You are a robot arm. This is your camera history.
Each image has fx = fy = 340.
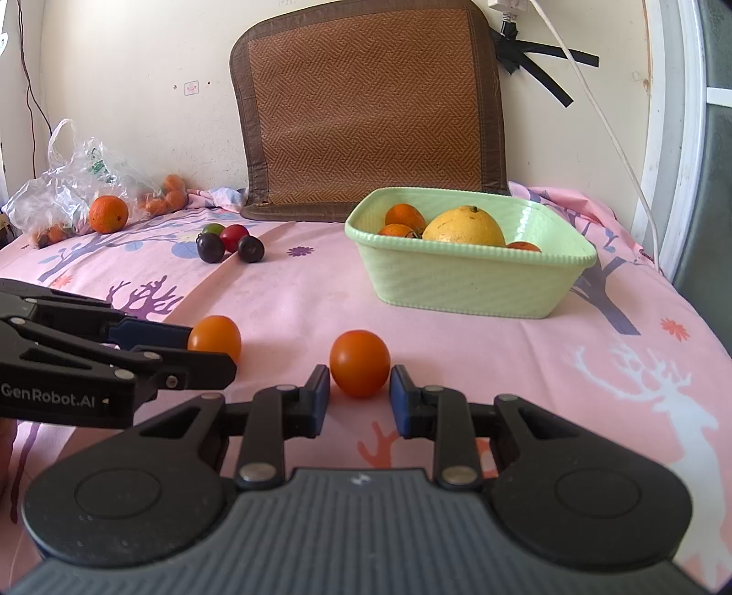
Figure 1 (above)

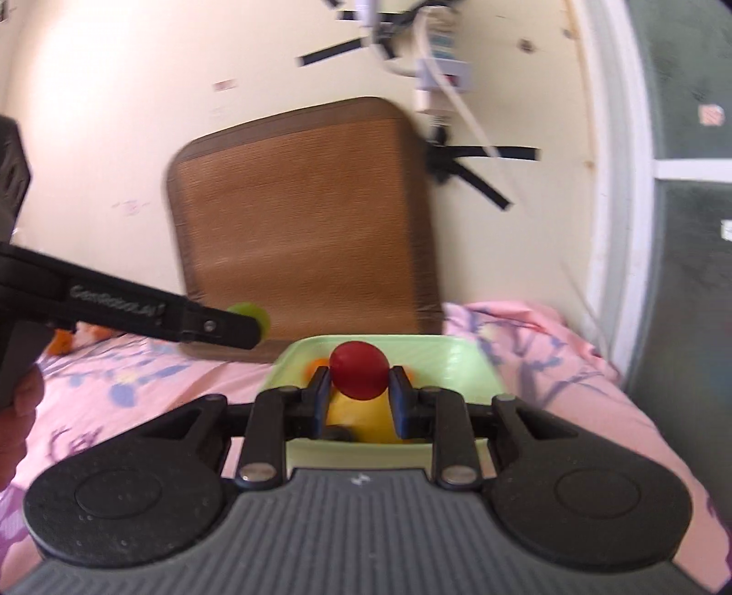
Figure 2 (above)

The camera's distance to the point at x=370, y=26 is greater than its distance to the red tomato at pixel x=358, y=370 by 0.169 metres.
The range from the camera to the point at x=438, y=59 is 0.327 metres.
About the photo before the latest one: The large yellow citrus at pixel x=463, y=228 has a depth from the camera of 0.216 metres.
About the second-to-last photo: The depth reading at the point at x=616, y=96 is 0.334 metres.
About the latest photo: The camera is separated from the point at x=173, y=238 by 0.492 metres.
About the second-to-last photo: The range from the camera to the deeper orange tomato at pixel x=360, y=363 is 0.143 metres.
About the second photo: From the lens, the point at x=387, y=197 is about 0.424 metres away.
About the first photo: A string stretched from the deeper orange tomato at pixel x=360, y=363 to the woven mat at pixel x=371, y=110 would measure 0.396 metres.
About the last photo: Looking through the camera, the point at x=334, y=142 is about 0.415 metres away.
